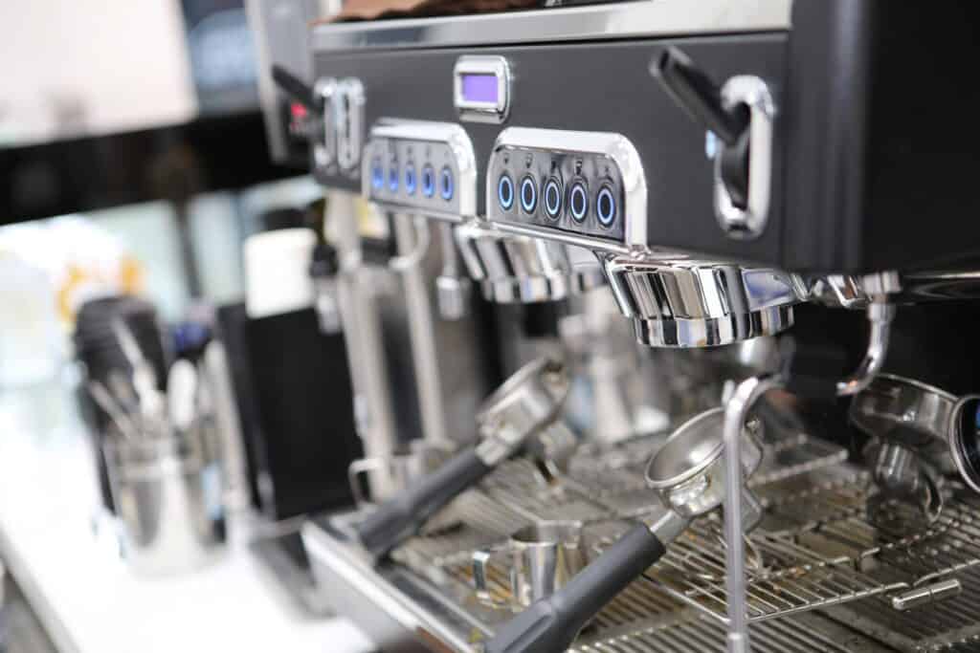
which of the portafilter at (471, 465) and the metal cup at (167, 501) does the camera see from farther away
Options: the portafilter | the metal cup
the metal cup
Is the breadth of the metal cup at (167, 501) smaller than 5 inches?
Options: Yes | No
Yes
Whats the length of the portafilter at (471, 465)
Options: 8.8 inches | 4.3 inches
8.8 inches
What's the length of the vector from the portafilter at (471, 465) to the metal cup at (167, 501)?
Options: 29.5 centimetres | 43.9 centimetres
43.9 centimetres
